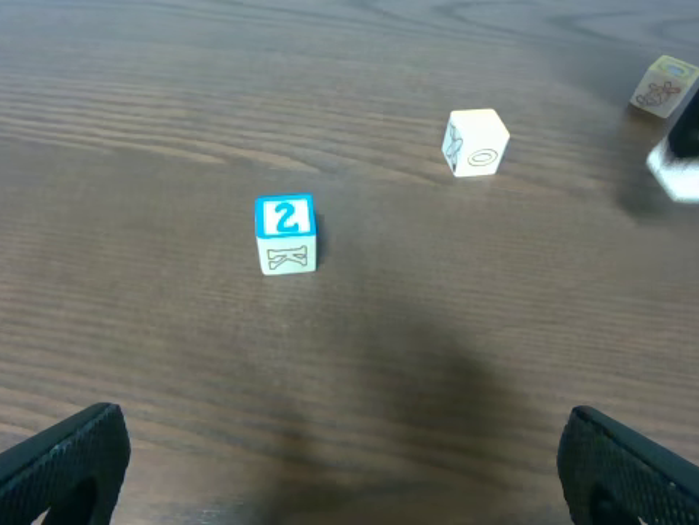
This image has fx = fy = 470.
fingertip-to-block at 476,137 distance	23.9 centimeters
